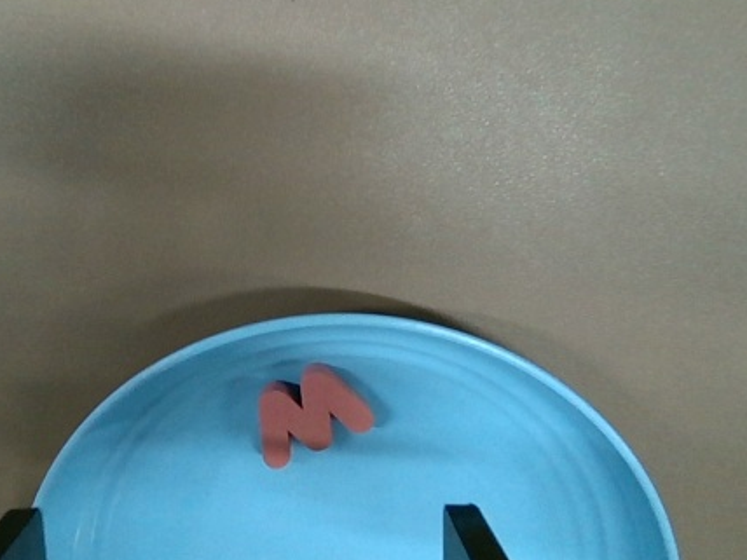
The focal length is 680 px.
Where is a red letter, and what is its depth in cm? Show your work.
Location: (311, 417)
Edges: (261, 431), (355, 391)
Apparent span = sqrt((355 - 261)^2 + (431 - 391)^2) = 102 px
True span ≈ 3.2 cm
Depth = focal length * true span / apparent span = 680 * 3.2 / 102 = 21.3 cm
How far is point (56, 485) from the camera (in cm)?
19.7
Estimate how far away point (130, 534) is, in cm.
21.7
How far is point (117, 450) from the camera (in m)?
0.204
